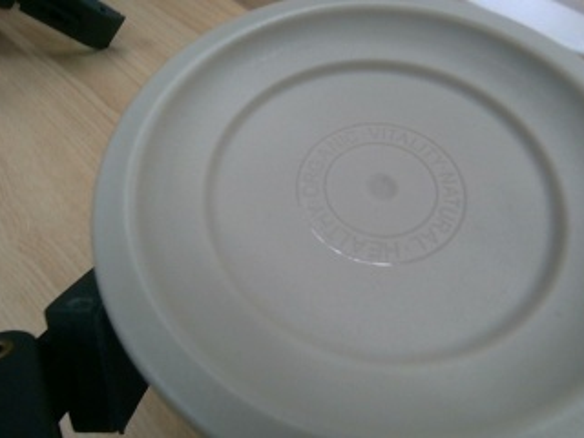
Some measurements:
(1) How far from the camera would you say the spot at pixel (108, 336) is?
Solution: 66mm, roughly.
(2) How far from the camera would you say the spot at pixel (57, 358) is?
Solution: 65mm, roughly.
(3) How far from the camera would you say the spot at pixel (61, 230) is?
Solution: 165mm, roughly.
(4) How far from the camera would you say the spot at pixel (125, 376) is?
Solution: 69mm, roughly.
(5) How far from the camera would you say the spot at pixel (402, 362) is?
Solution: 62mm, roughly.
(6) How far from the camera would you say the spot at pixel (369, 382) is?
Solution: 60mm, roughly.
